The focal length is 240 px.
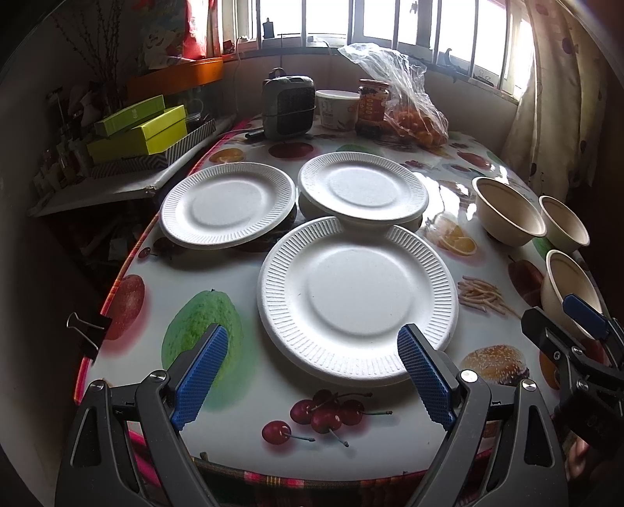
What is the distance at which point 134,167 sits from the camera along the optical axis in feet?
1.323

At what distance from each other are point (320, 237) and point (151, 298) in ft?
0.600

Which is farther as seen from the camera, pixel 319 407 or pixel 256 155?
pixel 256 155

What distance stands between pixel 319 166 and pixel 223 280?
8.41 inches

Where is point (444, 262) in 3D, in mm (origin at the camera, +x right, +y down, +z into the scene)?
(143, 1, 228)

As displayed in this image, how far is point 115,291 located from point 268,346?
19.0 centimetres

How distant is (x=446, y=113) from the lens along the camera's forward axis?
0.590 meters

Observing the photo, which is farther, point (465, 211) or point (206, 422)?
point (465, 211)

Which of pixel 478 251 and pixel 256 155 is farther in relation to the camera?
pixel 256 155

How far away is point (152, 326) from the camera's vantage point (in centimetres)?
17.9

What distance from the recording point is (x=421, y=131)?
1.474 feet

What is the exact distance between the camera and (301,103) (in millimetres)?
395

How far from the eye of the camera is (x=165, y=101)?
0.466m

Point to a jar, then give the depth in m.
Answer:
(372, 107), 0.419 m

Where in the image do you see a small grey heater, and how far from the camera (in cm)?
(289, 107), 38.5 cm

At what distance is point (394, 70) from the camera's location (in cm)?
42.3

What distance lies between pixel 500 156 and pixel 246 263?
980mm

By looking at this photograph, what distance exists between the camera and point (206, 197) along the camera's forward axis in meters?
0.291

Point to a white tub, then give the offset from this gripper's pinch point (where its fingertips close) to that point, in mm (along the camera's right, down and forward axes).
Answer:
[337, 109], offset (61, -378, 328)

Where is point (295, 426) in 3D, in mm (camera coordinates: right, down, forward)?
(-10, 109, 132)
